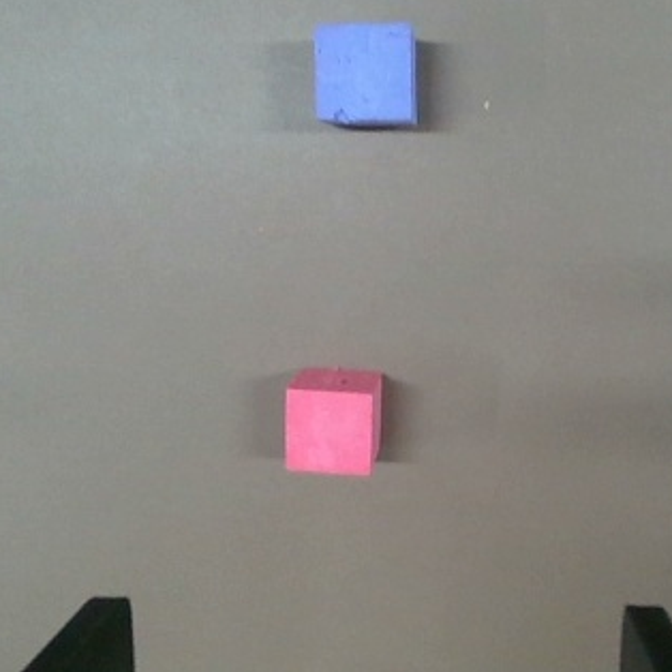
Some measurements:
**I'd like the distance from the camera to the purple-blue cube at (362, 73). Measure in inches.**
Around 21 inches.

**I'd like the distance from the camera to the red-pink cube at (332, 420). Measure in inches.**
Around 22 inches.

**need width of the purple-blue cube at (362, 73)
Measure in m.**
That'd be about 0.07 metres.

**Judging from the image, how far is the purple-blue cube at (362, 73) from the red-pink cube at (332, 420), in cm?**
The distance is about 23 centimetres.

